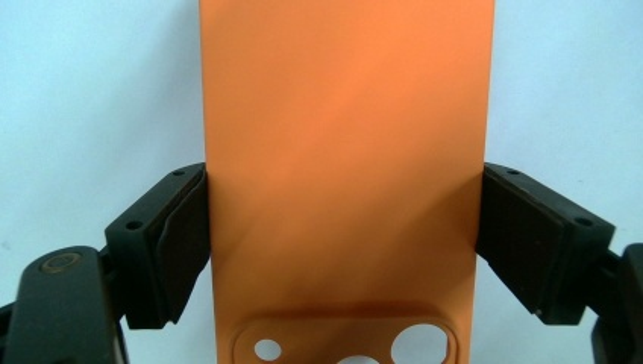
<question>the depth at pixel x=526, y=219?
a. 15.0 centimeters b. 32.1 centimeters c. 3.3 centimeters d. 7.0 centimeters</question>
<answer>d.</answer>
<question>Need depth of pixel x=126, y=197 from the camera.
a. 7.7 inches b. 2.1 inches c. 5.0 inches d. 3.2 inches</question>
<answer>c.</answer>
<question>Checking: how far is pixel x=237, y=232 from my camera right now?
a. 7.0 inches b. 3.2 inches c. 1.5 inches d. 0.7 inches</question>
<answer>b.</answer>
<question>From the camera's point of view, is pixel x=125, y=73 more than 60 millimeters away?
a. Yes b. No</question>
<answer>a.</answer>
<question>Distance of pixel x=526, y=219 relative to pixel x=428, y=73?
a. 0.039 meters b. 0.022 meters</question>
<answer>a.</answer>
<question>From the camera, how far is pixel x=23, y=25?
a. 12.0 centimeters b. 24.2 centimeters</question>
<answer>a.</answer>
